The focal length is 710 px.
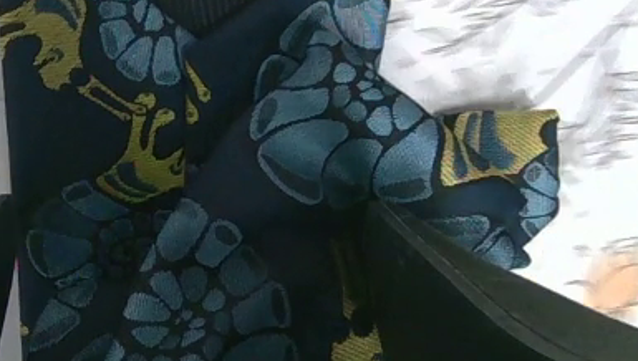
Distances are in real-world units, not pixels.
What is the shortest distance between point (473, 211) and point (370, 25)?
43 mm

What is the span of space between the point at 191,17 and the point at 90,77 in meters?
0.023

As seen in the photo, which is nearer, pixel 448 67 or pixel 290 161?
pixel 290 161

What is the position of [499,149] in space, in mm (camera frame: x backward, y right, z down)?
(-153, 36, -7)

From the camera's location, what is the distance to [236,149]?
5.32 inches

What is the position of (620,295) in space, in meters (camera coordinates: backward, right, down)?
(-0.188, 0.071, 0.027)

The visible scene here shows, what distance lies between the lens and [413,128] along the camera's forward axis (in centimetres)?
14.4

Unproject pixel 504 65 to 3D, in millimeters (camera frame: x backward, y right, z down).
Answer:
(-160, 39, -25)

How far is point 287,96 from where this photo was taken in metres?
0.137

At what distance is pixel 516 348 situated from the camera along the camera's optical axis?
0.086 m

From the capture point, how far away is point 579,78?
0.164 metres

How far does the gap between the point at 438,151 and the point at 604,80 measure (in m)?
0.046

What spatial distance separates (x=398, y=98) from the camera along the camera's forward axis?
0.144m

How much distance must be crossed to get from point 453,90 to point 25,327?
104 mm

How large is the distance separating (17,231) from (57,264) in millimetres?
11

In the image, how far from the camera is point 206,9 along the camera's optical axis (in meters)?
0.138

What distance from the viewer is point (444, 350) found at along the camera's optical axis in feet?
0.356

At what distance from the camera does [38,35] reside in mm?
132

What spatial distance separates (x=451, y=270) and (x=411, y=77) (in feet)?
0.192

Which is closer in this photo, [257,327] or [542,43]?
[257,327]

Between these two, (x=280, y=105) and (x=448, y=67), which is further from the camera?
(x=448, y=67)
